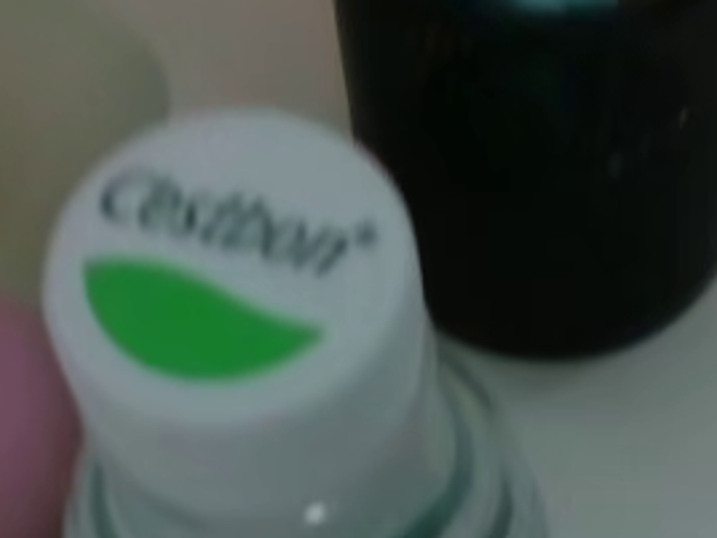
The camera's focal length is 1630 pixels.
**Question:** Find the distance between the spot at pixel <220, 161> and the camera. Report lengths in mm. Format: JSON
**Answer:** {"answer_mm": 147}

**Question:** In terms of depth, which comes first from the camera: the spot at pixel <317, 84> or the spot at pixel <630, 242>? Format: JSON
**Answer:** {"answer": "spot at pixel <630, 242>"}

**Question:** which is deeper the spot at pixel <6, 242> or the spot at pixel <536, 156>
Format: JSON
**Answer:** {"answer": "spot at pixel <6, 242>"}

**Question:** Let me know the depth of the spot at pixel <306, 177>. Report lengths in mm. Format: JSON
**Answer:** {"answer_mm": 145}

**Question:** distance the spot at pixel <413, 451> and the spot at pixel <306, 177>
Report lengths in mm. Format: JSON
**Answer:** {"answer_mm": 31}

